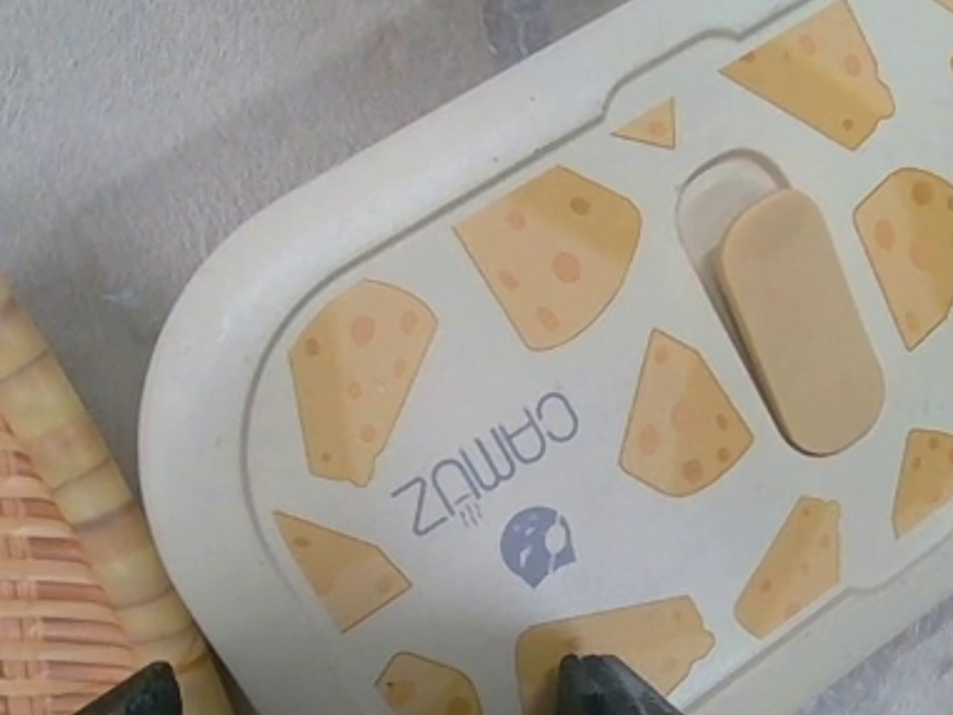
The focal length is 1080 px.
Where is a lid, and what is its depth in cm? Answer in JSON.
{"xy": [656, 368], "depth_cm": 15.2}
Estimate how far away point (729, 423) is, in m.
0.155
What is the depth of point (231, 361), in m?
0.136
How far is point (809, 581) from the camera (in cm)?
15.9
